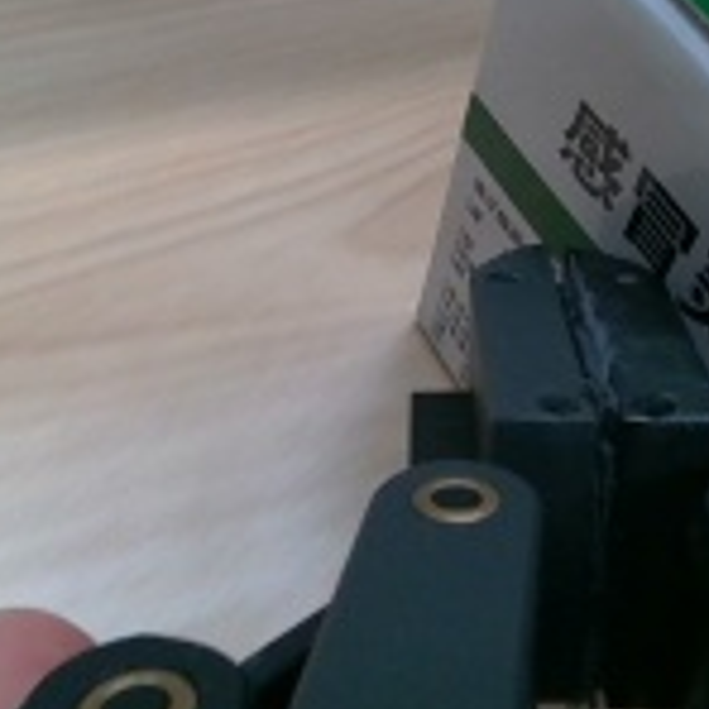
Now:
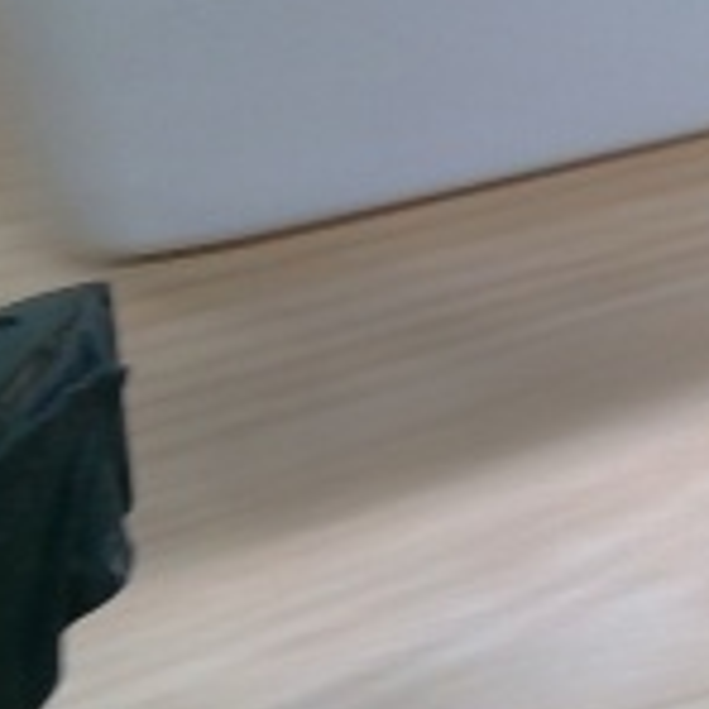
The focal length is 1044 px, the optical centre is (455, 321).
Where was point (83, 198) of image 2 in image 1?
out of view
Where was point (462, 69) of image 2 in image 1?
out of view
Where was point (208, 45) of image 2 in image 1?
out of view
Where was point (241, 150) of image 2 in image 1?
out of view
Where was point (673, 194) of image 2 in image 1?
out of view
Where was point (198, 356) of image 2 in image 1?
out of view
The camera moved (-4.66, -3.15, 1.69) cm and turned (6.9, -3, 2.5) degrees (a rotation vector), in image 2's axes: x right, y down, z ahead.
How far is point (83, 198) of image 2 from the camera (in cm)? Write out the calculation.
Same point in image 1: out of view, so can't triangulate
Depth by eye: about 15.5 cm
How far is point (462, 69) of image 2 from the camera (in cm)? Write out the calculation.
Same point in image 1: out of view, so can't triangulate
Depth by eye: about 16.2 cm
